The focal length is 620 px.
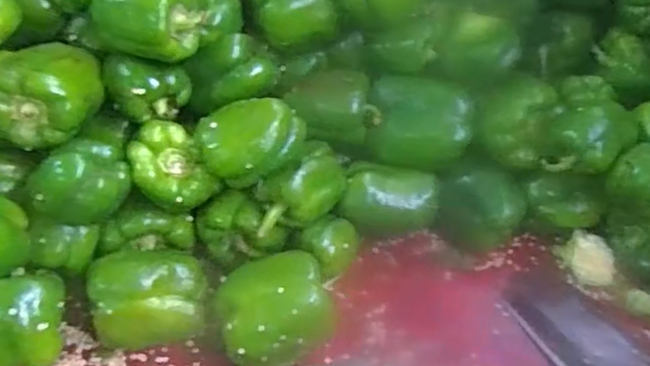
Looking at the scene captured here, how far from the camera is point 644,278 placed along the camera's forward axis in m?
0.509

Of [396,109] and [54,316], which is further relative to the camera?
[396,109]

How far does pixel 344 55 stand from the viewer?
1.863ft

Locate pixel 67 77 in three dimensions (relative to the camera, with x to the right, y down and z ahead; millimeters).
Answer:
(-190, -80, 489)

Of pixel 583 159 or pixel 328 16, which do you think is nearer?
pixel 583 159

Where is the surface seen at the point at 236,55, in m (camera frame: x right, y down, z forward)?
(-0.073, -0.108, 0.532)

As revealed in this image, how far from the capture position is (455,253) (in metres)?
0.562

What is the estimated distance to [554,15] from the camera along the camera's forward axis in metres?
0.546

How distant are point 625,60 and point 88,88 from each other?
1.518ft

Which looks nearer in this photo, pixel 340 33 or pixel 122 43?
pixel 122 43

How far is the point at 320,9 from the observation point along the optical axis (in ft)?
1.745

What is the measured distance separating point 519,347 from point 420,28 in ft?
0.924

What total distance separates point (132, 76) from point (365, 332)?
0.910 feet

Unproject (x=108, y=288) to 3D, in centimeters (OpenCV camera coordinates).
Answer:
(-15.5, 7.6, 47.7)

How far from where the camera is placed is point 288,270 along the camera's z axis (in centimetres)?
48.7

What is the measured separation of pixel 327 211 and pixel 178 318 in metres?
0.141

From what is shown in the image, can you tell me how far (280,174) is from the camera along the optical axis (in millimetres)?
500

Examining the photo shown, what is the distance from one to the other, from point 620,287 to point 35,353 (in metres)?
0.472

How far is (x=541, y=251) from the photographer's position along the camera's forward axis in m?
0.552

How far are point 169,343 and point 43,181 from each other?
15.9 cm

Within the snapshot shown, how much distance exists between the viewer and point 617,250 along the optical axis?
52.0 cm
